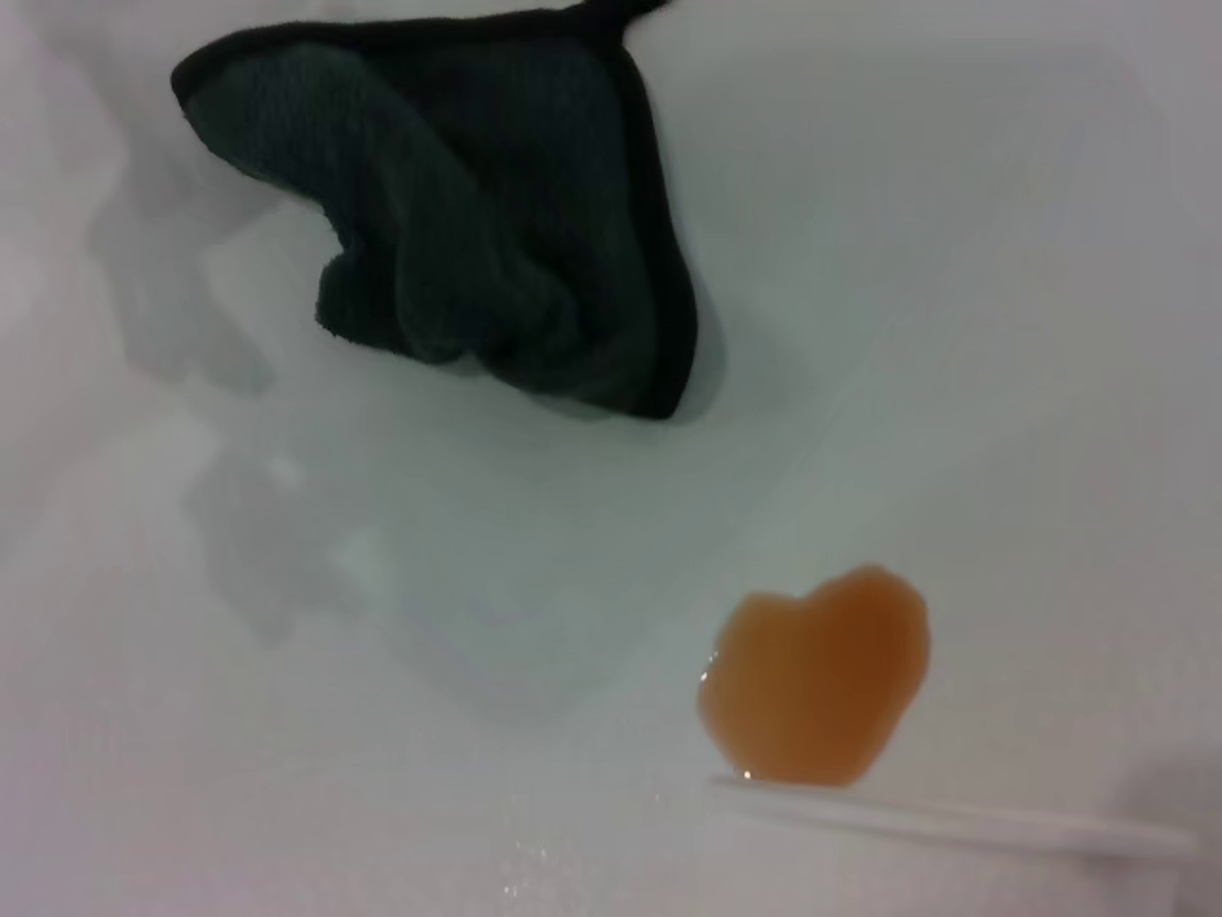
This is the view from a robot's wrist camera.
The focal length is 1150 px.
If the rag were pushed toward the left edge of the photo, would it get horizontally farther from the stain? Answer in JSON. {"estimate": "yes"}
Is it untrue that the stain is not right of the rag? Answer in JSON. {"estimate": "yes"}
